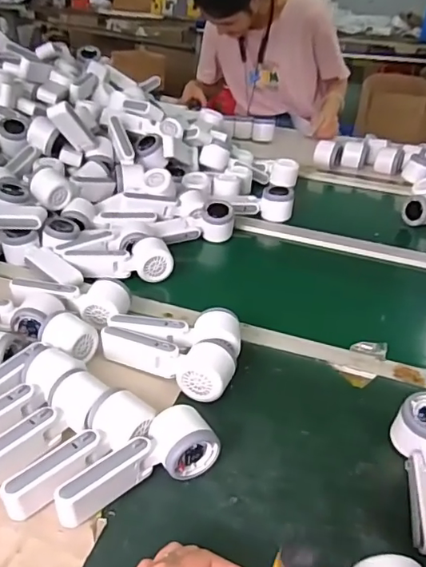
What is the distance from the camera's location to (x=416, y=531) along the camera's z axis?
0.453 metres

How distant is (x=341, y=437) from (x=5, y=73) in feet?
3.219

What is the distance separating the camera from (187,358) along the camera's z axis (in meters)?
0.595

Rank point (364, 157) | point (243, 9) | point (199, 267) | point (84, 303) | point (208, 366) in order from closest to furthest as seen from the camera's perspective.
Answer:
point (208, 366), point (84, 303), point (199, 267), point (364, 157), point (243, 9)

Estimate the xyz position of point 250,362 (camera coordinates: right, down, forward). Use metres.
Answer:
(0.046, 0.103, 0.654)

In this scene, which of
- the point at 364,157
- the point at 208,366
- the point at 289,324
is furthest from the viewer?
the point at 364,157

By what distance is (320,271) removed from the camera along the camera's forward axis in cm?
104.9

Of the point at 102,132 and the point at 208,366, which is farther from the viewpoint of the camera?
the point at 102,132

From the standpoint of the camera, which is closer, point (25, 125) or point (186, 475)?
point (186, 475)

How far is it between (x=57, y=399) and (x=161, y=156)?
644 mm

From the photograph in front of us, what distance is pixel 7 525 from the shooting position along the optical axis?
422 mm

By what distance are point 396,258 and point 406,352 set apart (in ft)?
0.562

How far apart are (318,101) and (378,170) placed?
0.522m

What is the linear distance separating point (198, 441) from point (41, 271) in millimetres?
425

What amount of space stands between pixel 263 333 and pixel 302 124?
1.097 metres

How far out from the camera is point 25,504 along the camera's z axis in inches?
16.36

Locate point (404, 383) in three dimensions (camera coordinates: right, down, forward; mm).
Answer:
(233, 127, 645)

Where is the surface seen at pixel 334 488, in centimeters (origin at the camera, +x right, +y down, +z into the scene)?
(12.1, 20.6, 50.0)

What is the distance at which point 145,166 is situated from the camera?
3.341ft

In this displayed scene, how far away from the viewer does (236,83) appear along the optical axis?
71.48 inches

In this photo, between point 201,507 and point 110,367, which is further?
point 110,367

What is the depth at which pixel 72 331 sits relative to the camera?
23.54 inches

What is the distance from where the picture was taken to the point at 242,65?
1.769 meters
